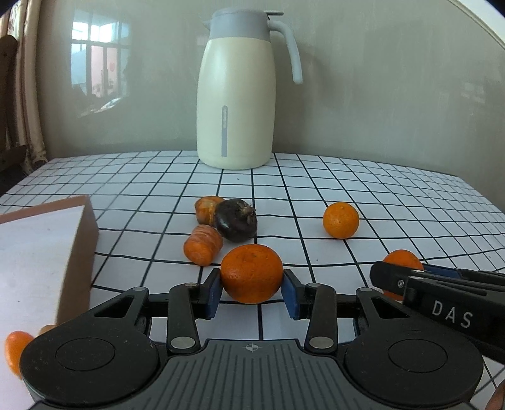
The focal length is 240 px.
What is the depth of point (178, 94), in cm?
42.4
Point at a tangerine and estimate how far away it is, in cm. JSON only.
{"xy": [251, 272], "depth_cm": 13.0}
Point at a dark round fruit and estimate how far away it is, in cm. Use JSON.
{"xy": [236, 219], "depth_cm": 20.9}
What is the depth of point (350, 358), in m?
0.051
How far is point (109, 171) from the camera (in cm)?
36.0
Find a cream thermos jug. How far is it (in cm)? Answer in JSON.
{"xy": [235, 95], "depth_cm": 30.9}
